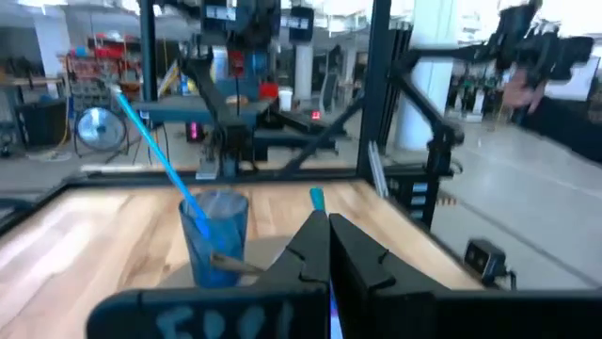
1. From where this photo was taken, how far away is the cup at column 216, row 234?
A) 0.33 meters B) 0.64 meters
A
2. What's the camera's distance to pixel column 230, row 92?
A) 0.73 meters B) 0.30 meters C) 0.46 meters D) 1.14 meters
A
3. Say the depth of pixel column 315, row 71.
A) 5.74 meters B) 22.86 meters C) 2.87 meters D) 11.45 meters
C
4. Which is farther from the spot the photo was taken from, pixel column 553, row 166 or pixel column 143, row 265?
A) pixel column 553, row 166 B) pixel column 143, row 265
A
